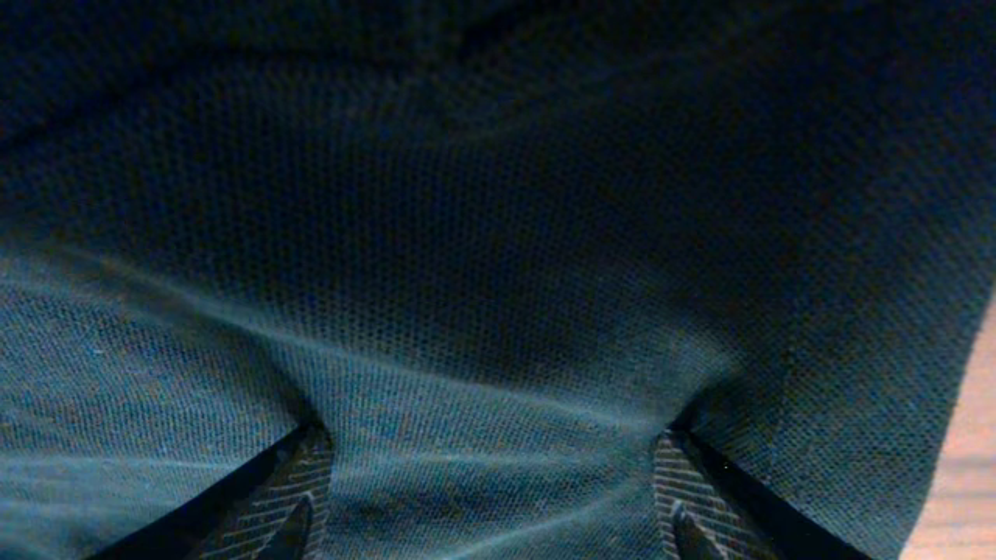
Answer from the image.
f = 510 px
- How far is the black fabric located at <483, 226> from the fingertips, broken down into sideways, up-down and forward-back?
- 0.1 cm to the left, 4.8 cm up, 0.5 cm back
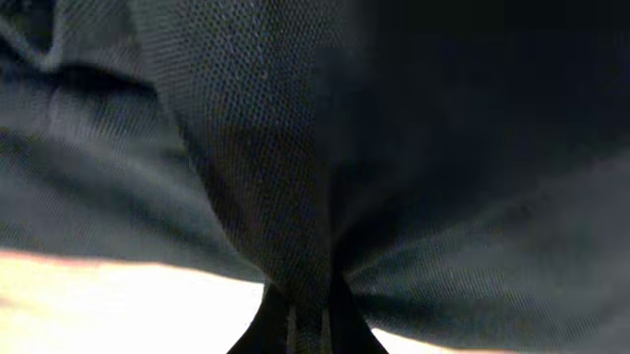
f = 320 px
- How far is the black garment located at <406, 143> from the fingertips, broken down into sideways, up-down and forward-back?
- 2.6 cm to the right, 4.2 cm up, 1.3 cm forward
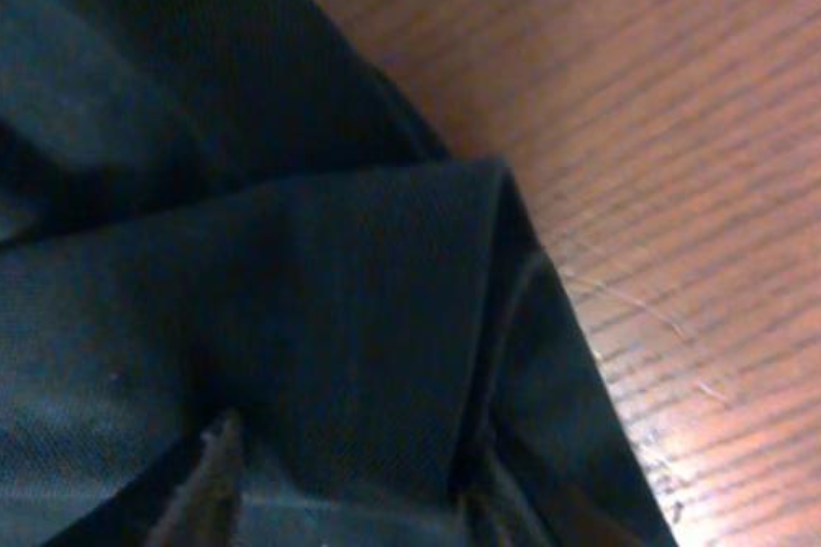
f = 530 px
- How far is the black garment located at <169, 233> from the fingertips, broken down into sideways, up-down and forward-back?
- 3.2 cm to the left, 3.5 cm up, 1.3 cm forward
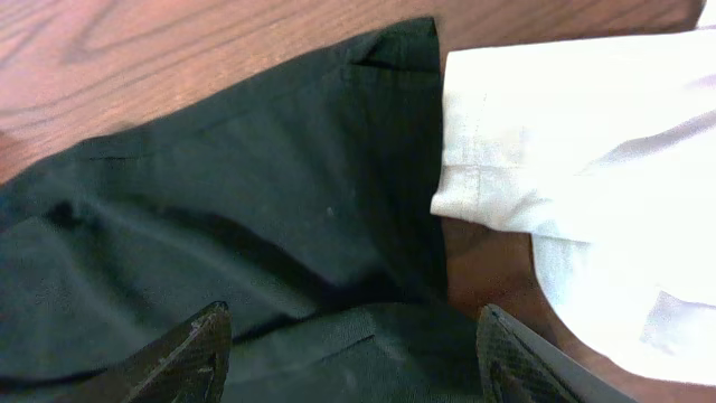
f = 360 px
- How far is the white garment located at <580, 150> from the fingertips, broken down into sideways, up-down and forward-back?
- 8.9 cm to the right, 2.9 cm up, 6.8 cm forward
